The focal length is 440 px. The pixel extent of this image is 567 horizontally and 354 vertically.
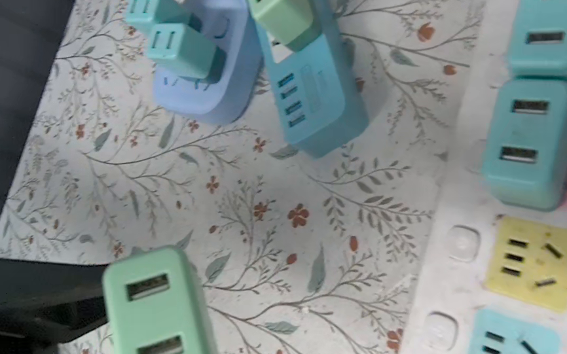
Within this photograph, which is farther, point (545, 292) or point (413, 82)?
point (413, 82)

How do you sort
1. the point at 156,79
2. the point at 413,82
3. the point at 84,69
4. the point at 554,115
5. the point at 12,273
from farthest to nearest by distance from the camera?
the point at 84,69 → the point at 156,79 → the point at 413,82 → the point at 554,115 → the point at 12,273

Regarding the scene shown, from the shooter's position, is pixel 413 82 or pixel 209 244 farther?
pixel 209 244

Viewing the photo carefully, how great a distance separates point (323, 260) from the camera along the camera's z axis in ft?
0.968

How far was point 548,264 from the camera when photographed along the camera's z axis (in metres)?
0.195

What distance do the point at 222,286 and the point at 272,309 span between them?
5.1 centimetres

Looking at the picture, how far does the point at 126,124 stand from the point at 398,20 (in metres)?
0.297

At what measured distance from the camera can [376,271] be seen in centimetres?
27.2

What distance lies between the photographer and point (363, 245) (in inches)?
11.07

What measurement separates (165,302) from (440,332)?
0.478 feet

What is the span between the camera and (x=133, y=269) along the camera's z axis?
0.129 metres

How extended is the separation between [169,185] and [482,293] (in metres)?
0.285

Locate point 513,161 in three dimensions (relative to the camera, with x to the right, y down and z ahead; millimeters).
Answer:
(88, -5, 171)

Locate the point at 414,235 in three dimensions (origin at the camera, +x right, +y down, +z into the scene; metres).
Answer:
(0.078, 0.034, 0.264)

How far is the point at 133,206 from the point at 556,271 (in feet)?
1.177

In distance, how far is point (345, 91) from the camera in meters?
0.281

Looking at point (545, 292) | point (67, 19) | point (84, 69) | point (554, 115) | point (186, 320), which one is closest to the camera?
point (186, 320)

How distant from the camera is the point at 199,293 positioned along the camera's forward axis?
0.429 feet

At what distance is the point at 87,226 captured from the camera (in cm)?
47.2

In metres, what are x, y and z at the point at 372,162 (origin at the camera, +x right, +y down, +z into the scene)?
(0.057, -0.008, 0.291)

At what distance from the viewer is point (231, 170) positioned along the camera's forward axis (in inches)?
14.32

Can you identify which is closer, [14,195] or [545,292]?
[545,292]

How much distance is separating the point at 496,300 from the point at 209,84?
251mm
